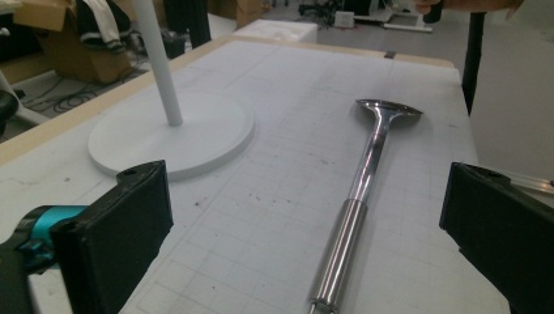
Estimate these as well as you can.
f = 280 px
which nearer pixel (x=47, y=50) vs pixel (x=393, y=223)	pixel (x=393, y=223)
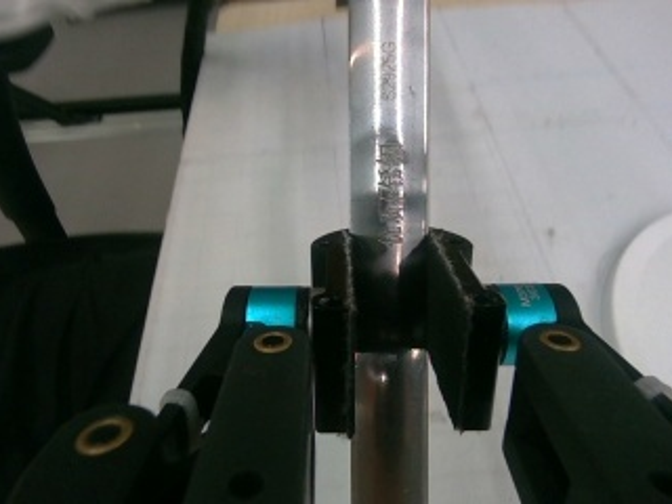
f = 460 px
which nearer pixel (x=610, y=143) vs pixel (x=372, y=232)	pixel (x=372, y=232)
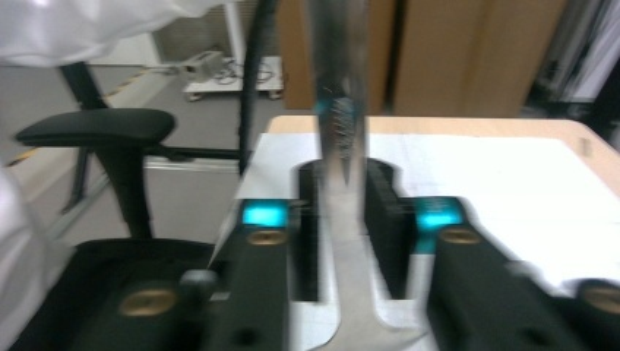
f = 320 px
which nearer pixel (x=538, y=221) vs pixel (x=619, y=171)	pixel (x=538, y=221)
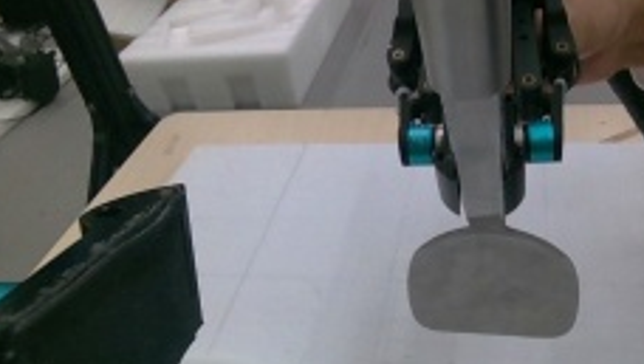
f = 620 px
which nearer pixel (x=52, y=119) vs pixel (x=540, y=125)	pixel (x=540, y=125)
